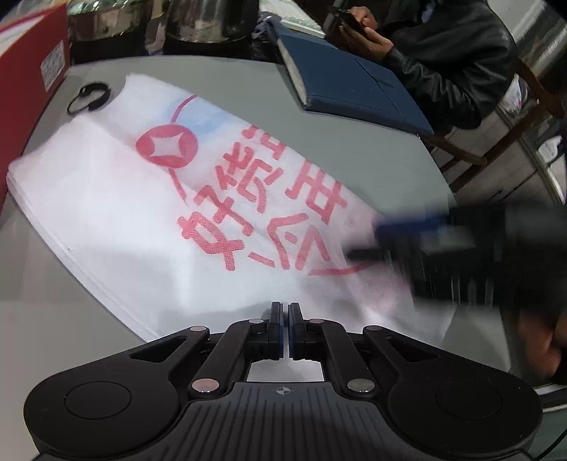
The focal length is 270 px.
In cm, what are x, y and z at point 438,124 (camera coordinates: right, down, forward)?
(36.3, -29.5, 51.1)

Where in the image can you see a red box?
(32,71)

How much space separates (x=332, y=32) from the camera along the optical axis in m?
0.451

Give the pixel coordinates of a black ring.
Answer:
(88, 97)

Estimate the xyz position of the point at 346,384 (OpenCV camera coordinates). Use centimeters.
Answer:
(1.5, 3.5, 6.0)

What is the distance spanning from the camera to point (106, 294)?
129 millimetres

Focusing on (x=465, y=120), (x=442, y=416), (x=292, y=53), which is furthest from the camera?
(x=465, y=120)

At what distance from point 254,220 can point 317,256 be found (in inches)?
2.05

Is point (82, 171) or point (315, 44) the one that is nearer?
point (82, 171)

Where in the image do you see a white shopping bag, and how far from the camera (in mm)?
(141,212), 158 mm

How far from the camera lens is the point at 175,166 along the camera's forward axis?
7.18 inches

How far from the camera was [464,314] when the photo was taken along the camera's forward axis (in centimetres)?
22.3

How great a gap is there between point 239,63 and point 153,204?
9.52 inches

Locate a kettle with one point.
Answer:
[209, 17]

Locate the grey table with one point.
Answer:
(35, 319)

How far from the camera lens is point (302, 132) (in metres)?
0.253

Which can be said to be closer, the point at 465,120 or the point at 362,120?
the point at 362,120

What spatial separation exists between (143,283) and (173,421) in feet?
0.371

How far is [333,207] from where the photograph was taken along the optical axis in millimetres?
219

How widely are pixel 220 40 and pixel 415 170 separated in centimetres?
30.9

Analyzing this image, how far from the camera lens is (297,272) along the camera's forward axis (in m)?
0.181

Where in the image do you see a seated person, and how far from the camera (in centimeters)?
(442,53), 41.0 centimeters

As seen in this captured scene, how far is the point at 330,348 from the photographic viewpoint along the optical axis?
0.266 ft
